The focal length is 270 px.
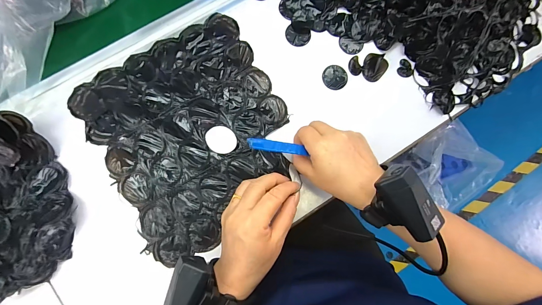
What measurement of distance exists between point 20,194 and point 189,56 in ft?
0.900

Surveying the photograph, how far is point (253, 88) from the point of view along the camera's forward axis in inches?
14.73

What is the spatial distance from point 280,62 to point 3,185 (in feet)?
1.255

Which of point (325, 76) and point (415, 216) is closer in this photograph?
point (415, 216)

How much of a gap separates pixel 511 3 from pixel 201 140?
1.577 ft

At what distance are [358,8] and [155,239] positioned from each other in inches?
16.74

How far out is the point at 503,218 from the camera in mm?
1143

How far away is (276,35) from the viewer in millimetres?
386

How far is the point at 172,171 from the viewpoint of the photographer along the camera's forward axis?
0.356 metres

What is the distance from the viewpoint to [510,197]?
1.137 meters

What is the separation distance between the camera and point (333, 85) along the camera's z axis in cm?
38.3

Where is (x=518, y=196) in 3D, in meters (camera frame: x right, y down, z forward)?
(1.047, 0.184, 1.135)

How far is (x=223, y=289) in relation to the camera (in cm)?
29.1

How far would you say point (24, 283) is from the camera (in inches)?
12.39

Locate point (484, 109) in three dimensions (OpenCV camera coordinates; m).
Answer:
(0.967, -0.194, 1.220)

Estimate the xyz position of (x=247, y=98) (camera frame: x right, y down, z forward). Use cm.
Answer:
(-3.2, -7.5, 37.2)

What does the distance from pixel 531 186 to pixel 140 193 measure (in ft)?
4.845

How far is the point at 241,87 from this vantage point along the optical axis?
1.225 ft

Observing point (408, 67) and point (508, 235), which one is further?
point (508, 235)

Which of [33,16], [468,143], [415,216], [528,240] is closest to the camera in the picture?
[415,216]

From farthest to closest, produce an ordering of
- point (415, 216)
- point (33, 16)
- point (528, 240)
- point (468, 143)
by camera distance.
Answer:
point (528, 240), point (468, 143), point (33, 16), point (415, 216)

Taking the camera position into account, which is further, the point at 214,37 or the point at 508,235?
the point at 508,235

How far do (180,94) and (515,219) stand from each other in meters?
1.436
